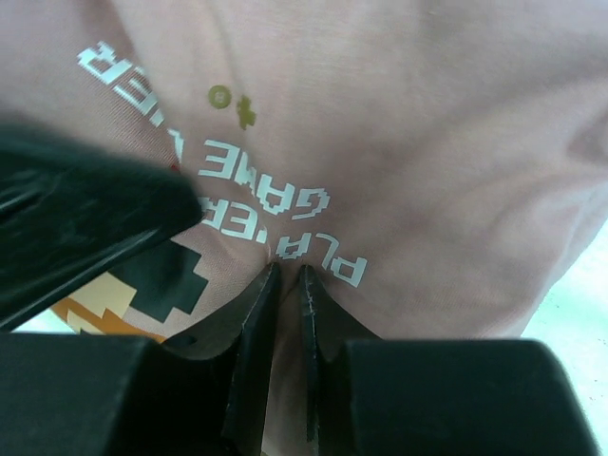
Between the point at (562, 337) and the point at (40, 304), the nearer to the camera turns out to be the point at (40, 304).
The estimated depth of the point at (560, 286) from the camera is 13 centimeters.
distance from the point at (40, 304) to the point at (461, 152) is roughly 13 centimeters
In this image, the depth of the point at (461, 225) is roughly 12 centimeters.
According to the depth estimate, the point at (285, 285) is 14 centimeters from the camera.
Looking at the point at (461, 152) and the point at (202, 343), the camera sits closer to the point at (202, 343).
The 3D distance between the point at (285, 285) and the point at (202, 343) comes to 7 centimeters.
